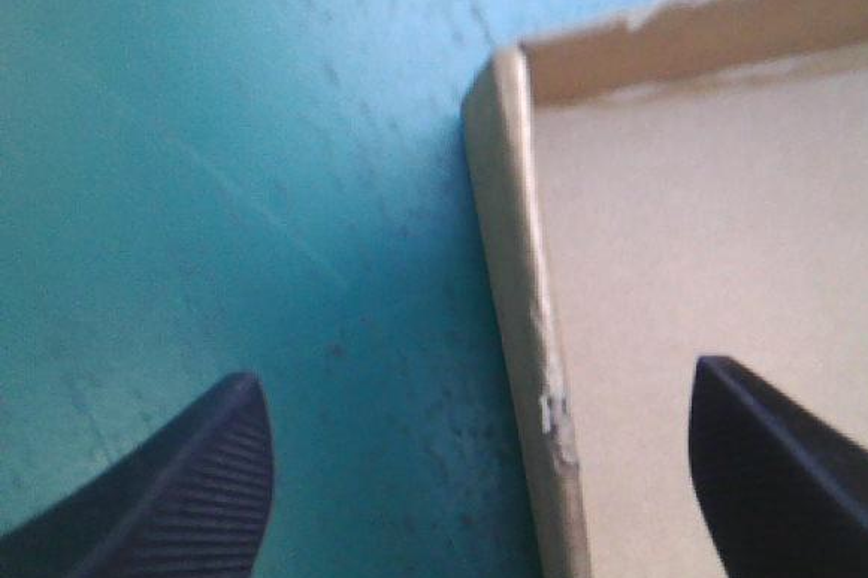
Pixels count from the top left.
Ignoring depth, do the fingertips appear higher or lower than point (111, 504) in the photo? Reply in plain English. In the photo, the fingertips appear higher than point (111, 504).
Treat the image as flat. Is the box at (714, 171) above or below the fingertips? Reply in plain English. The box at (714, 171) appears above the fingertips in the image.
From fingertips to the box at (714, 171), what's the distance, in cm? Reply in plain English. The box sits 13.1cm from the gripper's fingertips.
